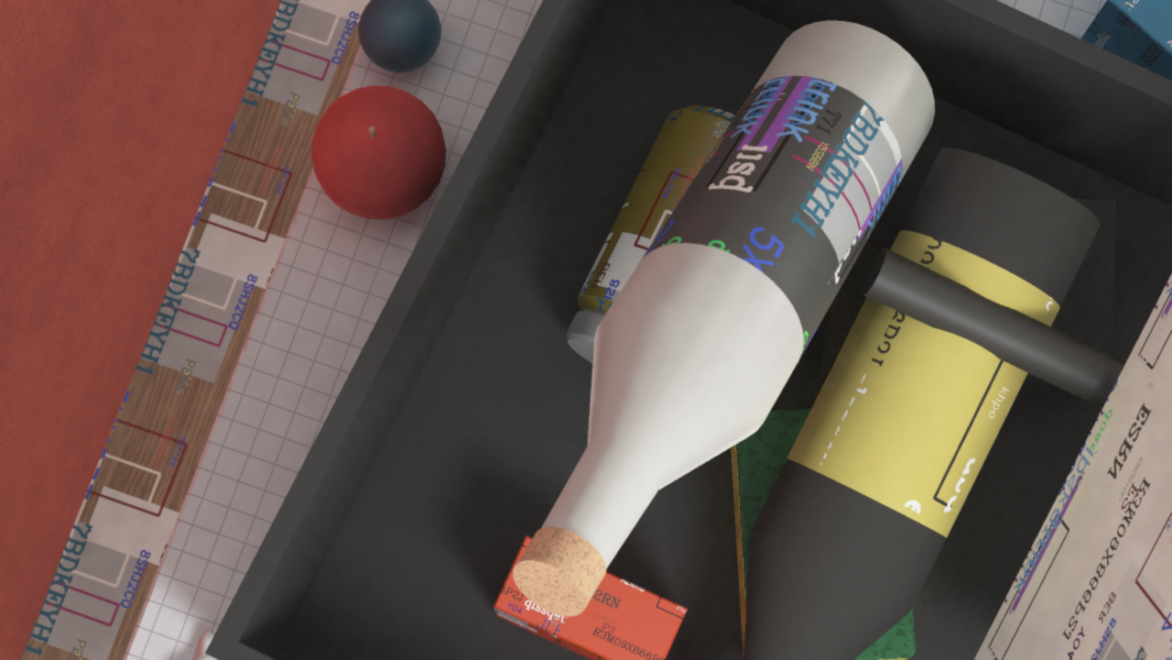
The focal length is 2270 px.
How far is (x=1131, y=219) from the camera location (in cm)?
109.0

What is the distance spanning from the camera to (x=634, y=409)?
0.863m

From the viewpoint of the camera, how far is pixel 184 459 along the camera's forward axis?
1756 millimetres

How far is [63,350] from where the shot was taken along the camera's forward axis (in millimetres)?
1560

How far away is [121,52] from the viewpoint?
4.794 feet

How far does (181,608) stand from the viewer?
105.3 cm

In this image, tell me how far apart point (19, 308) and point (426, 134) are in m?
0.484

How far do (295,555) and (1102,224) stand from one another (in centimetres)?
39.5

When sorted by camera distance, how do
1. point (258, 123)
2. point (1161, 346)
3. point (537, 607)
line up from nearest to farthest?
point (1161, 346), point (537, 607), point (258, 123)

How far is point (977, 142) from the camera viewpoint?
1.097 metres

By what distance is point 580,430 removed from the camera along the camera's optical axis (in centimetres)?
106.8

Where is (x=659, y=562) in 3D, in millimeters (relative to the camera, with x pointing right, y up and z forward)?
(34, -108, 1056)

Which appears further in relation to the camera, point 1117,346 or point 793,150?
point 1117,346

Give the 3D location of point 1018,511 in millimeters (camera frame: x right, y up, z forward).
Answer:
(202, -85, 1061)

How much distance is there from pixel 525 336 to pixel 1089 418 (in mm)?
269

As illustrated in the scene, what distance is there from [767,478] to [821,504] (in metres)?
0.079

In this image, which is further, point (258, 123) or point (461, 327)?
point (258, 123)
